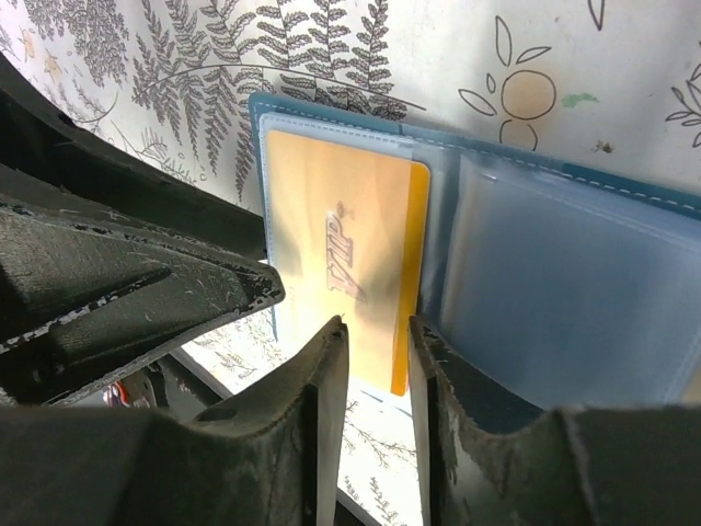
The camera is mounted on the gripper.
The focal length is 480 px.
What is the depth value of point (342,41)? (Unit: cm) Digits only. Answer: 13.4
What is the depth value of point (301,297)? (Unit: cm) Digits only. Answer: 17.4
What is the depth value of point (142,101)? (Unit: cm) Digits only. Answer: 22.3
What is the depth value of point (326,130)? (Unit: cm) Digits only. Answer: 13.8
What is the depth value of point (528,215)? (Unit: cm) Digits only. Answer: 10.6
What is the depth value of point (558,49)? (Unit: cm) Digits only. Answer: 9.7
